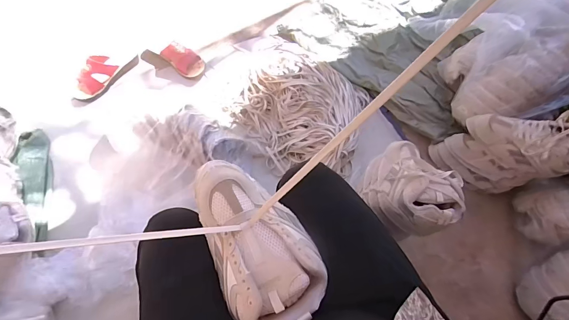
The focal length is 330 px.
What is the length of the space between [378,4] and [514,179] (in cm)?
78.0

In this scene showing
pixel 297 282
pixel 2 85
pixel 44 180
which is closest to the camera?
pixel 297 282

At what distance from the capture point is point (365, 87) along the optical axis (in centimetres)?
105.3

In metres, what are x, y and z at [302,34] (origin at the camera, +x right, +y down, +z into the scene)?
(0.062, -0.433, 1.115)

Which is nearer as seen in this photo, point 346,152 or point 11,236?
point 11,236

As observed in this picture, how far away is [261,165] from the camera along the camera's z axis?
3.053 feet

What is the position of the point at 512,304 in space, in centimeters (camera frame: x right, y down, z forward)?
(56.9, 36.0, 80.1)

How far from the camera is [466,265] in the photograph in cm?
83.3

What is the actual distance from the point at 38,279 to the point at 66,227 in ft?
0.489

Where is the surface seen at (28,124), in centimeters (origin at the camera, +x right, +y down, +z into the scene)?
(-75.8, -10.7, 99.8)

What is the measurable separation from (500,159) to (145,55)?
3.591 ft

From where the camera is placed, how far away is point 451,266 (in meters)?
0.834

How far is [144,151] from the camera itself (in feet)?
2.709

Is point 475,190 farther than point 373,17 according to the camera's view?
No

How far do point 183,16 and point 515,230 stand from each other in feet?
4.647

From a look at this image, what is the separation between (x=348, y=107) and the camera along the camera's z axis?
0.942m

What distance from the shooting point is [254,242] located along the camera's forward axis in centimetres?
39.9

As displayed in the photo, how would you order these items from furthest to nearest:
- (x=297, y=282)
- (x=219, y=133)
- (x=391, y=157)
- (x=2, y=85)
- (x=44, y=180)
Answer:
(x=2, y=85), (x=44, y=180), (x=219, y=133), (x=391, y=157), (x=297, y=282)

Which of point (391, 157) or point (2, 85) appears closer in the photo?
point (391, 157)

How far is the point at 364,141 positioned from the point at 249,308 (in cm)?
70.3

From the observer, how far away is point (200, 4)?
55.74 inches

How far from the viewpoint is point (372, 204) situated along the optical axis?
63.0 centimetres

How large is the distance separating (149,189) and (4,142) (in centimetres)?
38.4
